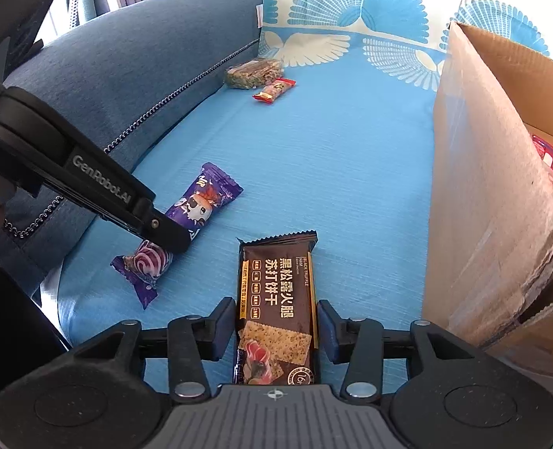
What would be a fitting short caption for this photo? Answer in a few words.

Robot grippers handling packaged snacks

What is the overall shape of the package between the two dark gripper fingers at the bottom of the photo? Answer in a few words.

A flat, upright rectangle

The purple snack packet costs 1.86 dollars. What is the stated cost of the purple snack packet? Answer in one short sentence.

The purple snack packet costs 1.86 dollars.

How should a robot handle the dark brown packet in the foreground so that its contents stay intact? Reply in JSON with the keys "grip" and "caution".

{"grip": "hold gently by both long sides", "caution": "avoid squeezing hard, as the crackers inside could break"}

The cardboard box seen at (485,194) and the brown cracker pack seen at (274,286): how much farther off is the second one? I need it in metres.

0.047

Along the viewing direction, how far away is the spot at (288,335)? I need it in metres.

0.127

